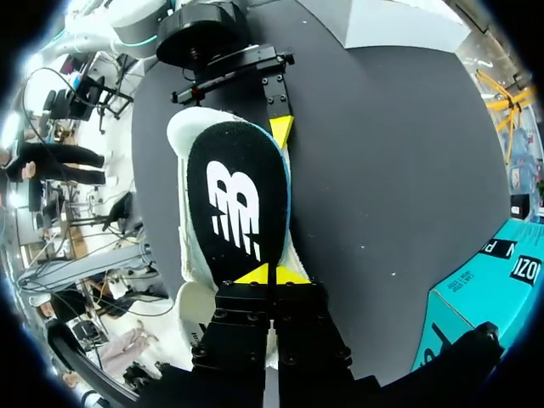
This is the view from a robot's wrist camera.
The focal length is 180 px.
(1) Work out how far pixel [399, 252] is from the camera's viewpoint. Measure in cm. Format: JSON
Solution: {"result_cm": 17.3}
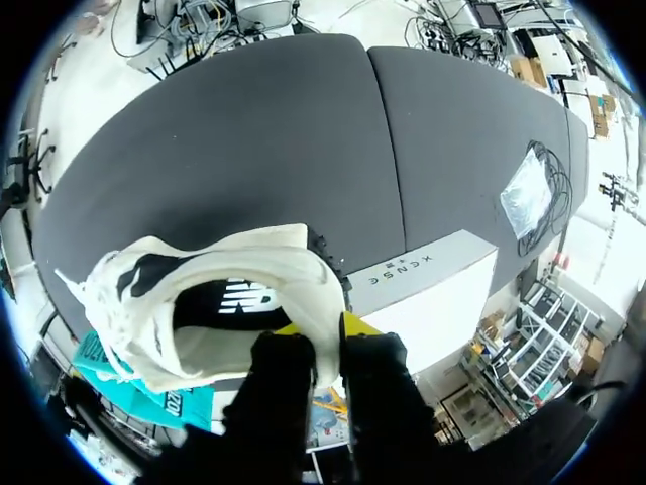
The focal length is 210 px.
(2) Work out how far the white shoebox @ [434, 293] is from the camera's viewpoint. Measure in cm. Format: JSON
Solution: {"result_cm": 29.9}
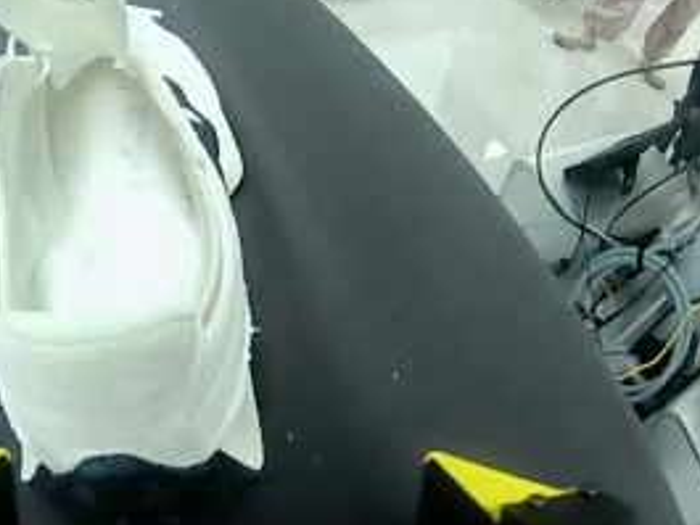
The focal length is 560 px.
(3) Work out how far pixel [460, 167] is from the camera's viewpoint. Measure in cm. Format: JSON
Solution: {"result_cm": 32.9}
